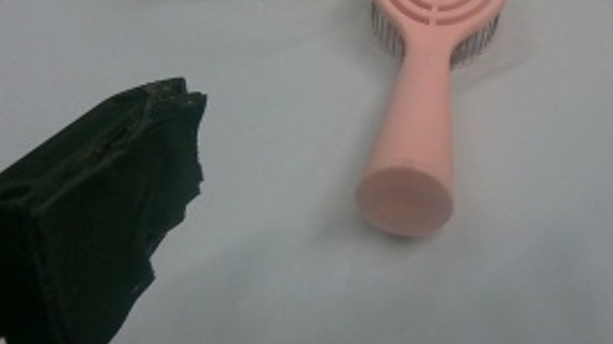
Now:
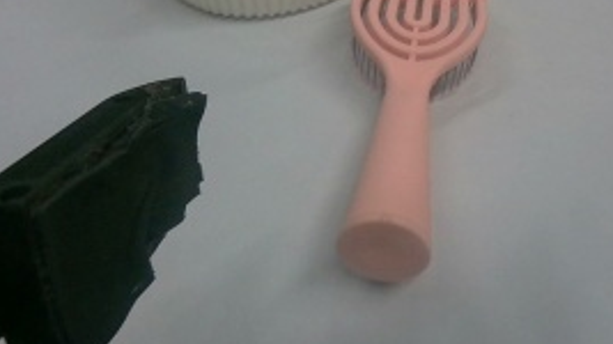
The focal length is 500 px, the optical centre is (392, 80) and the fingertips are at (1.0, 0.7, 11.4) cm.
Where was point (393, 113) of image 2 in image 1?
[413, 73]
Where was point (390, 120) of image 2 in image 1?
[411, 80]
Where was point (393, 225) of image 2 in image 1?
[416, 172]
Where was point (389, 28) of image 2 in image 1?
out of view
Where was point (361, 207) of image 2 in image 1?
[383, 155]
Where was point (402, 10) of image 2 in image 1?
out of view
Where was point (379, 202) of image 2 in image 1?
[401, 150]
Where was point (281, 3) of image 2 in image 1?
out of view
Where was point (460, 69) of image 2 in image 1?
[480, 38]
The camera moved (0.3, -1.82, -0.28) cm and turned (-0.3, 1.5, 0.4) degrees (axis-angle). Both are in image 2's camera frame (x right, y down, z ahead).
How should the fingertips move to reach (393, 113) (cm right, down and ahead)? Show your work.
Match in image 1: (413, 73)
Lens distortion: small
Corrected for the turn = (413, 73) rotated by (0.3, -1.5, -0.4) degrees = (400, 70)
Shift in y = 70 − 113 = -43 px
Pixels from centre = 70 − 80 = -10 px
Depth = (focal length × move down − pixels from centre × move ahead) ÷ shift = (500 × (-1.82) − (-10) × (-0.28)) ÷ (-43) = (-910 − 2.8) ÷ (-43) = -912.8 ÷ (-43) = 21.2 cm
Right of the camera = (x − centre x) × depth ÷ focal length = (393 − 392) × 21.2 ÷ 500 = 0.0 cm
Down from the camera = (y − centre y) × depth ÷ focal length = (113 − 80) × 21.2 ÷ 500 = 1.4 cm
From the fingertips = (right, down, depth) − fingertips = (0.0, 1.4, 21.2) − (1.0, 0.7, 11.4) = (-1.0, 0.7, 9.8) cm
If I closed now, would that point be between the fingertips? no
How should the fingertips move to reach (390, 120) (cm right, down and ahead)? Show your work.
Match in image 1: (411, 80)
Lens distortion: small
Corrected for the turn = (411, 80) rotated by (0.3, -1.5, -0.4) degrees = (398, 77)
Shift in y = 77 − 120 = -43 px
Pixels from centre = 77 − 80 = -3 px
Depth = (focal length × move down − pixels from centre × move ahead) ÷ shift = (500 × (-1.82) − (-3) × (-0.28)) ÷ (-43) = (-910 − 0.84) ÷ (-43) = -910.84 ÷ (-43) = 21.2 cm
Right of the camera = (x − centre x) × depth ÷ focal length = (390 − 392) × 21.2 ÷ 500 = -0.1 cm
Down from the camera = (y − centre y) × depth ÷ focal length = (120 − 80) × 21.2 ÷ 500 = 1.7 cm
From the fingertips = (right, down, depth) − fingertips = (-0.1, 1.7, 21.2) − (1.0, 0.7, 11.4) = (-1.1, 1.0, 9.8) cm
If I closed now, would that point be between the fingertips? no
